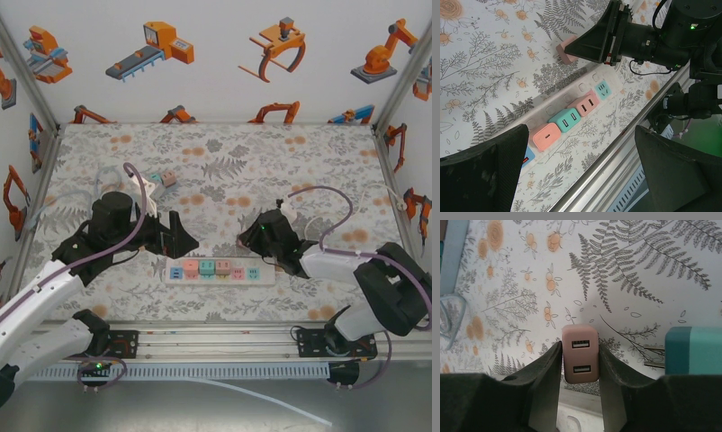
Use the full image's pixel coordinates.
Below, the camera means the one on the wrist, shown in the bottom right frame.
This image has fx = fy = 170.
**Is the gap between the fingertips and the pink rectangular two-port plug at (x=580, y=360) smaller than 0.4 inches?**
no

